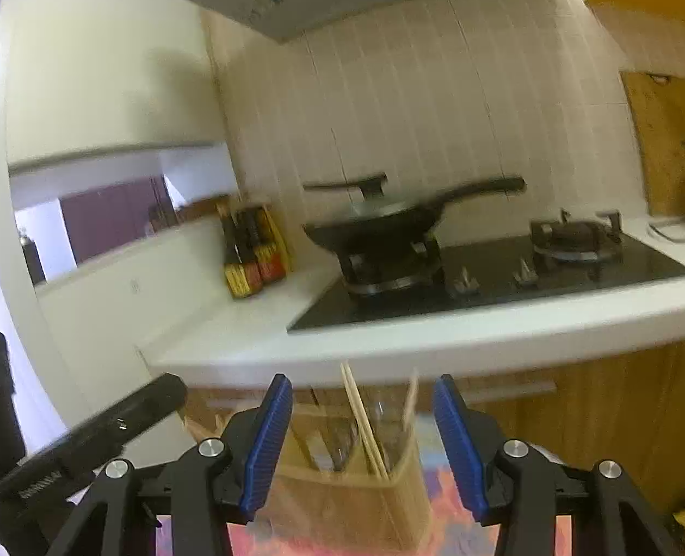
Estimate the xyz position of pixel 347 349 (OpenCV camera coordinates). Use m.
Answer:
(0.007, 0.102, 0.472)

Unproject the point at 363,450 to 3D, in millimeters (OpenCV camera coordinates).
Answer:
(16, 148, 260)

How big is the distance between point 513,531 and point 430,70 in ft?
3.33

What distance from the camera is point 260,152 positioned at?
104.1 centimetres

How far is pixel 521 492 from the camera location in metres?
0.06

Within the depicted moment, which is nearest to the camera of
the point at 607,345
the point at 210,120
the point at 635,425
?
the point at 607,345

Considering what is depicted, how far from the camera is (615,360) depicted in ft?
1.12

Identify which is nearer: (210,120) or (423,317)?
(423,317)

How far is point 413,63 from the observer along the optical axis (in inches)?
31.68

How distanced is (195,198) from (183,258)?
0.43 meters

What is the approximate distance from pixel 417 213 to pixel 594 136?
66.8cm

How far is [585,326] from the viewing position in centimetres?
33.4

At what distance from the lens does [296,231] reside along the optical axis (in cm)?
109.2

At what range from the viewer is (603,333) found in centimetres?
32.7

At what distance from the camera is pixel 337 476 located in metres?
0.21

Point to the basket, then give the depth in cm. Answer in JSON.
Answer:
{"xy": [366, 499], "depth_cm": 21.1}

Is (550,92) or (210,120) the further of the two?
(210,120)

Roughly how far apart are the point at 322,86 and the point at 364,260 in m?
0.58
